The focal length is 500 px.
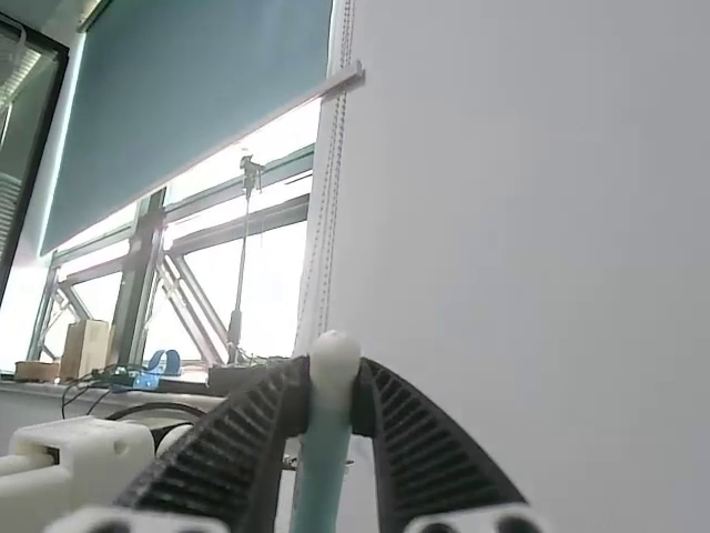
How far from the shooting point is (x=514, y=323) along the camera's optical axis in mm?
532

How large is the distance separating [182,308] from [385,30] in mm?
850

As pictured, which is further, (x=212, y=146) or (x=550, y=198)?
(x=212, y=146)

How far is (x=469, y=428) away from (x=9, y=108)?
2200 mm

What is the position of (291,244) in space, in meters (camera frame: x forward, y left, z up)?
(1.019, 0.153, 0.046)

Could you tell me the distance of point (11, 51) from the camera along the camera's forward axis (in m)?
1.979

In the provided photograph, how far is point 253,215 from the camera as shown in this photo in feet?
3.675

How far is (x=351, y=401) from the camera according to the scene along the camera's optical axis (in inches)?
4.83

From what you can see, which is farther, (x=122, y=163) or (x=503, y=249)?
(x=122, y=163)

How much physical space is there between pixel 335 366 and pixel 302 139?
94.7cm

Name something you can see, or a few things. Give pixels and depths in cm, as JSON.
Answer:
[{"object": "pale green stick", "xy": [321, 466], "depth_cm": 12.6}, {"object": "teal roller blind", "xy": [188, 101], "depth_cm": 125.4}, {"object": "white wall", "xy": [533, 221], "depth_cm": 55.4}]

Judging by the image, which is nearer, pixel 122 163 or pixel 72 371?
pixel 72 371

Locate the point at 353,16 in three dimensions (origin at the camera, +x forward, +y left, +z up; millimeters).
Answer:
(894, 23, 446)

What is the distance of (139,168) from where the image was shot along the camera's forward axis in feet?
4.368

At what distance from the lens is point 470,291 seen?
575 mm

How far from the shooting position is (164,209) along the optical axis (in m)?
1.456

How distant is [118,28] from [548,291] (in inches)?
74.05

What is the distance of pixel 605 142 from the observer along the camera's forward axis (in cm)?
53.1
